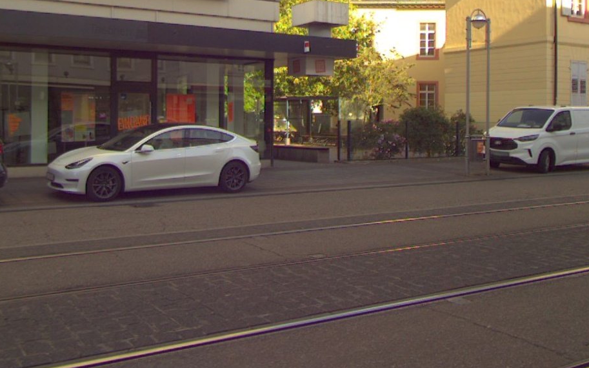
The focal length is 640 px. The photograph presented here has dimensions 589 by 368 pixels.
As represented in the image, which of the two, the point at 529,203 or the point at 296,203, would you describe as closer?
the point at 529,203

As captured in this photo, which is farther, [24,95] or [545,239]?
[24,95]

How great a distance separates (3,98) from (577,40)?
22.5m

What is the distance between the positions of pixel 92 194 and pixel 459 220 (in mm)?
6907

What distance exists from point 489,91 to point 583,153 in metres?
7.89

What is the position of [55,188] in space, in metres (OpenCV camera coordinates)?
(-4.88, 0.09, 12.69)

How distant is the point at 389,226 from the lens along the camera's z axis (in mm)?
8195

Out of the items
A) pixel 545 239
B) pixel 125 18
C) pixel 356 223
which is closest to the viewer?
pixel 545 239

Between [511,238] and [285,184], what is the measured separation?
7231 mm

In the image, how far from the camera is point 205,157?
13.3m

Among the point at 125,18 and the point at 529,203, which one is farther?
the point at 125,18

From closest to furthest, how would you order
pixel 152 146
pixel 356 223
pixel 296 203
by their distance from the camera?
pixel 356 223
pixel 296 203
pixel 152 146

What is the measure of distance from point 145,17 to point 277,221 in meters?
8.27

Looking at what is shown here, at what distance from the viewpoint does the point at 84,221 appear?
9.02 m

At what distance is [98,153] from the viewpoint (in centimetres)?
1194

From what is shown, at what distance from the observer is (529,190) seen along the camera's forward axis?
13.3 metres

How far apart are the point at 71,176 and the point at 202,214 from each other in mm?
3540

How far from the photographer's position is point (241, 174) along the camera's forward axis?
13895mm

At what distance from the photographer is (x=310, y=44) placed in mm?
17482

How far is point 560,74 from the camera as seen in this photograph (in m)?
26.6

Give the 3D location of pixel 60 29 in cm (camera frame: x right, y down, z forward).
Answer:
(-522, -329, 1355)

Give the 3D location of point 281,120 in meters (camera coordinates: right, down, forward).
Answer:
(-0.89, -4.03, 41.60)

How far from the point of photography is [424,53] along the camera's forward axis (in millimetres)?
43393
